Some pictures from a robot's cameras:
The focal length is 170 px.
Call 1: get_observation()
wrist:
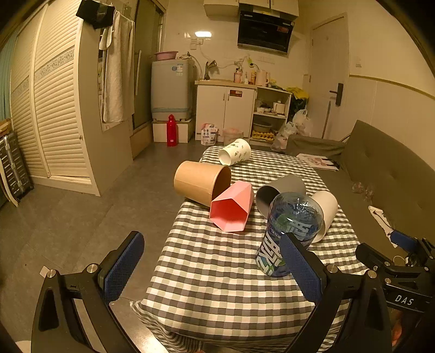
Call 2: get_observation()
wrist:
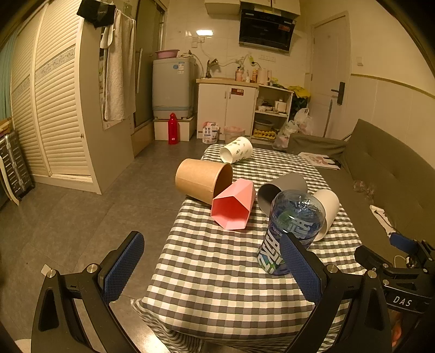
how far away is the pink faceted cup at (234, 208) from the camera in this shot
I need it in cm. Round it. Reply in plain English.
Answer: The pink faceted cup at (234, 208) lies at roughly 30 centimeters from the camera.
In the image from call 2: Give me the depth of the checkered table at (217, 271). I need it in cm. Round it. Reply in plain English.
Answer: The depth of the checkered table at (217, 271) is 21 centimeters.
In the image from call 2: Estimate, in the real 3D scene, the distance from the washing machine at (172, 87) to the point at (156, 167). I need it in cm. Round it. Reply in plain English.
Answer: The point at (156, 167) lies at a distance from the washing machine at (172, 87) of about 101 centimeters.
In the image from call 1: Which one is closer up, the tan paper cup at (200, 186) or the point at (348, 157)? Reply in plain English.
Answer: Looking at the tan paper cup at (200, 186) and the point at (348, 157), what sits nearer the lens is the tan paper cup at (200, 186).
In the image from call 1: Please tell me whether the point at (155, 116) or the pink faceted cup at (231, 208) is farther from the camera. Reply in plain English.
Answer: As for the point at (155, 116) and the pink faceted cup at (231, 208), the farther away is the point at (155, 116).
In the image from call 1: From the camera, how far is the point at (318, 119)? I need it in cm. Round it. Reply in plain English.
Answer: The point at (318, 119) appears at a camera distance of 162 centimeters.
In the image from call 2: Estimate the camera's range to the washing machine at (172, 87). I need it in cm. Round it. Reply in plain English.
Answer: The distance from the camera to the washing machine at (172, 87) comes out to 168 centimeters.
